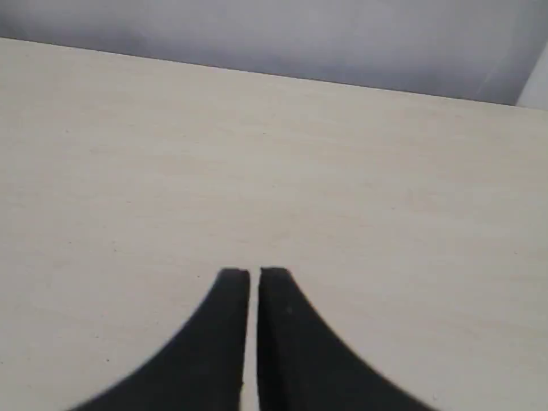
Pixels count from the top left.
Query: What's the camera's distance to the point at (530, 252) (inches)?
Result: 17.0 inches.
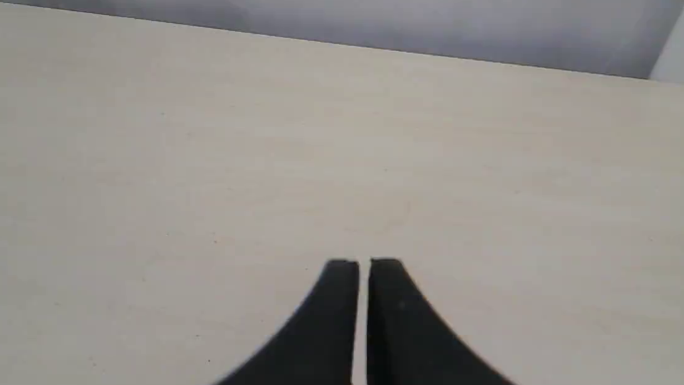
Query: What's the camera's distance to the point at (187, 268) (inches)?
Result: 13.9 inches.
